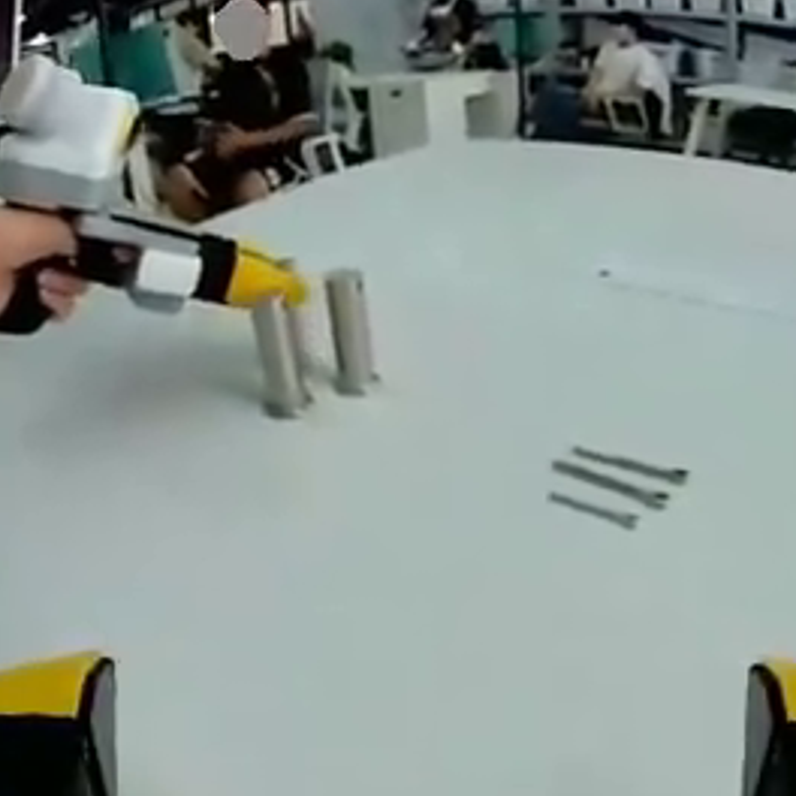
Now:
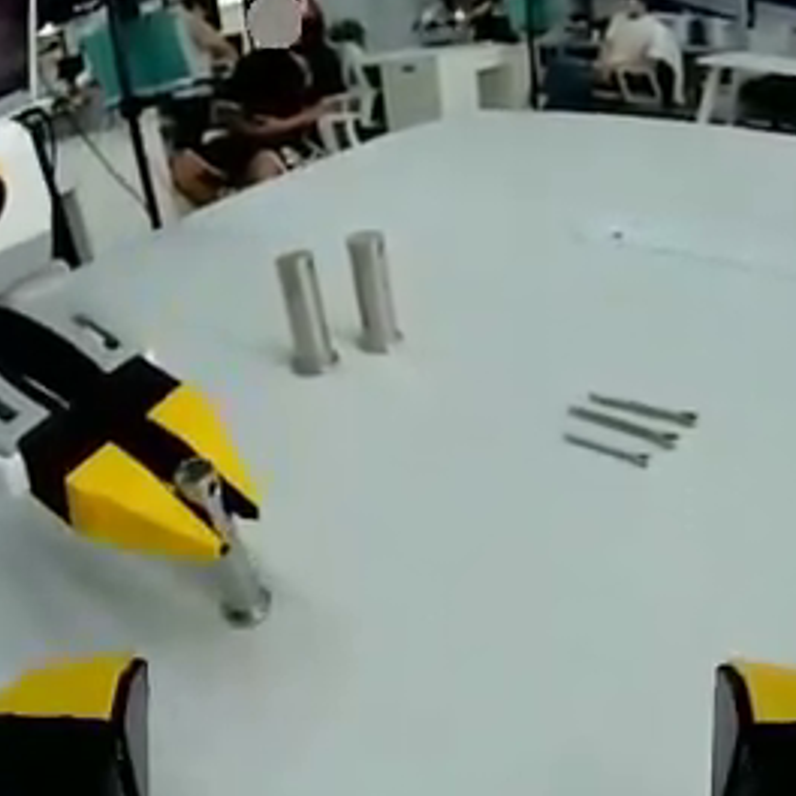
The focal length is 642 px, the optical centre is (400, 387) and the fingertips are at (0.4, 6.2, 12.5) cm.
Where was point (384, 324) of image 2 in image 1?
[361, 366]
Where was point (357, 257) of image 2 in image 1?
[334, 295]
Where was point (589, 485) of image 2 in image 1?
[575, 543]
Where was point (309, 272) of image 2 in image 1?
[283, 310]
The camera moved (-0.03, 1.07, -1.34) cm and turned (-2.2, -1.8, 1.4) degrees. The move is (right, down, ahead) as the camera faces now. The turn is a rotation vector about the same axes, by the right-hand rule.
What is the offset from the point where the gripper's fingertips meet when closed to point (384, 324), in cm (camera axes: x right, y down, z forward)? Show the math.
Same point in image 1: (361, 366)
Lens distortion: small
Corrected for the turn = (361, 366) rotated by (2.2, 1.8, -1.4) degrees = (380, 342)
Parallax in y = 342 - 324 = 18 px
Pixels from centre = 342 - 387 = -45 px
Depth = (focal length * move down - pixels from centre * move ahead) / parallax = (642 * 1.07 - (-45) * (-1.34)) / 18 = (686.94 - 60.3) / 18 = 626.64 / 18 = 34.8 cm
Right of the camera = (x - centre x) * depth / focal length = (384 - 400) * 34.8 / 642 = -0.9 cm
Down from the camera = (y - centre y) * depth / focal length = (324 - 387) * 34.8 / 642 = -3.4 cm
Offset = (right, down, depth) - fingertips = (-0.9, -3.4, 34.8) - (0.4, 6.2, 12.5) = (-1.3, -9.6, 22.3) cm
Between the fingers? no
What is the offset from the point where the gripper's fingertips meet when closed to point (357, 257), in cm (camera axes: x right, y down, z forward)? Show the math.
Same point in image 1: (334, 295)
Lens distortion: too large to triangulate
Depth by eye ≈ 33.2 cm
Right of the camera = (x - centre x) * depth / focal length = (357 - 400) * 33.2 / 642 = -2.2 cm
Down from the camera = (y - centre y) * depth / focal length = (257 - 387) * 33.2 / 642 = -6.7 cm
Offset = (right, down, depth) - fingertips = (-2.2, -6.7, 33.2) - (0.4, 6.2, 12.5) = (-2.6, -12.9, 20.7) cm
Between the fingers? no
